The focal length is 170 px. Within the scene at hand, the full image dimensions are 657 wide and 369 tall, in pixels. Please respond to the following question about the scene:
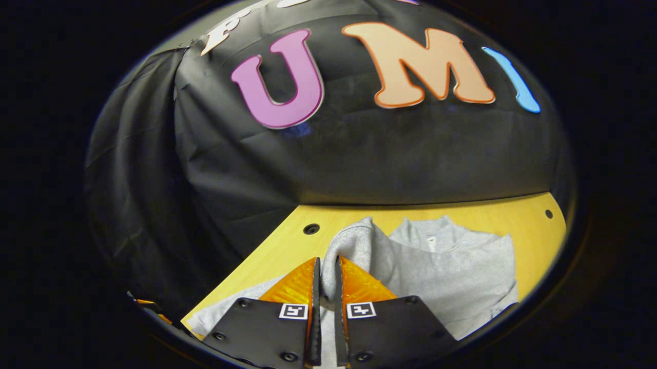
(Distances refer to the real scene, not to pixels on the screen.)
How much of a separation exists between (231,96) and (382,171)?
55.3 centimetres

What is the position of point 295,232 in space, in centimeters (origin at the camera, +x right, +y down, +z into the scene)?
(-11.3, 16.5, 53.2)

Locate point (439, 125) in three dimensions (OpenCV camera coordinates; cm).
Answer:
(28.6, -18.6, 32.5)

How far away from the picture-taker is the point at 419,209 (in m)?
0.469

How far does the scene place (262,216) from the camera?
628 mm

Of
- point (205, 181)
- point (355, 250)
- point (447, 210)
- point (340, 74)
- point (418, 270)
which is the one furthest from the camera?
point (205, 181)

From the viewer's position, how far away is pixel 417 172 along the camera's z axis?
1.343 feet

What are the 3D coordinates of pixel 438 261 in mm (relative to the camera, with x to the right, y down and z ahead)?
(232, 173, 262)

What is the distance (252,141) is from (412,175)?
504 mm

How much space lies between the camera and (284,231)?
0.551m

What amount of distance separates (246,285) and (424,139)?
2.099ft

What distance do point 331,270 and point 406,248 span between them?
0.274 meters

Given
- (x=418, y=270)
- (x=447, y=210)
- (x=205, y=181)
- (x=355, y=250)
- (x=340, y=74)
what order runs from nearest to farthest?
(x=355, y=250) → (x=418, y=270) → (x=340, y=74) → (x=447, y=210) → (x=205, y=181)

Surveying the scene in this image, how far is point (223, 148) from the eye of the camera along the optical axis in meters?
0.493

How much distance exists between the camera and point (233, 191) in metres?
0.570

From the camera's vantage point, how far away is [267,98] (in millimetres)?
382

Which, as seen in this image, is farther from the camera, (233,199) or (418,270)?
(233,199)

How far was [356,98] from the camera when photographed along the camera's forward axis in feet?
1.138

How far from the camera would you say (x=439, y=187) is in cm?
40.4

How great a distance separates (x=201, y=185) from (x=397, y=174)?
744mm

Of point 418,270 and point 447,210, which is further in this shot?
point 447,210

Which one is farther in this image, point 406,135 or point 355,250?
point 406,135

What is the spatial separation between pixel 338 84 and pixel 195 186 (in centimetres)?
69.6
